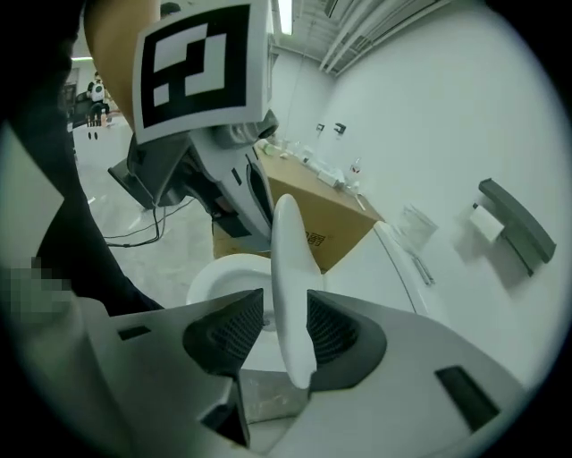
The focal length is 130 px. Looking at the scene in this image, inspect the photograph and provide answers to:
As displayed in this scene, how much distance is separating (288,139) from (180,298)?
364.1 cm

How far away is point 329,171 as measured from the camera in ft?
2.480

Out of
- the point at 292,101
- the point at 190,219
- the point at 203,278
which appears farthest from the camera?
the point at 292,101

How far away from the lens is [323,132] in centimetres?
210.2

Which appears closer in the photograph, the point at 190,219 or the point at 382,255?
the point at 382,255

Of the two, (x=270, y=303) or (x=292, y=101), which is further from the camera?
(x=292, y=101)

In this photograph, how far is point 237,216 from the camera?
97 millimetres

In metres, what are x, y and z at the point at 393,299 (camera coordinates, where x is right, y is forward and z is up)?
(0.240, 0.231, -0.165)

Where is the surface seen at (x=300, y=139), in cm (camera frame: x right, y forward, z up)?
(36.7, 302.3, 212.4)

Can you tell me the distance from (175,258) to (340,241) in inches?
37.86

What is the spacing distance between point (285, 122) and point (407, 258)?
3.698 m

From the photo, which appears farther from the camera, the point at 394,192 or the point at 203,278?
the point at 394,192

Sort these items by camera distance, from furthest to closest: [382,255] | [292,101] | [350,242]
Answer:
[292,101], [350,242], [382,255]

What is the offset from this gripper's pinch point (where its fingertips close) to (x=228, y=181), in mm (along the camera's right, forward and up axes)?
(-31, -24, 82)

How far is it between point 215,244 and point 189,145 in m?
0.776

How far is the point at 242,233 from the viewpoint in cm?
11.4

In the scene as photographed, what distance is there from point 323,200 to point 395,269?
14.13 inches

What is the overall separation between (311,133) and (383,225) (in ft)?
10.676

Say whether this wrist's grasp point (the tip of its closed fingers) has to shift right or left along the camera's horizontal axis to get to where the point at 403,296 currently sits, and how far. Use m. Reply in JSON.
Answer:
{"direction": "right", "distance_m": 0.255}

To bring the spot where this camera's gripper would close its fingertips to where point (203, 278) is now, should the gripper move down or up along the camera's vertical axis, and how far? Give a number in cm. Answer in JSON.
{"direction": "down", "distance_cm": 11.0}

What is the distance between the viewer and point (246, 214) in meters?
0.098

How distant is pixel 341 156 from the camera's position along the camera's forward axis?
125.4cm

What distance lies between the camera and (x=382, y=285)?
0.273 m

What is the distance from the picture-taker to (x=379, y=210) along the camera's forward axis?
660mm

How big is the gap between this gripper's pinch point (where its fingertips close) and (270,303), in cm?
32.5

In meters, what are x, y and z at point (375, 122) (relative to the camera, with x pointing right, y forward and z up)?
(0.723, 0.807, 0.831)

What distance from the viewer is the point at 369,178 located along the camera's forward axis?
79.7 cm
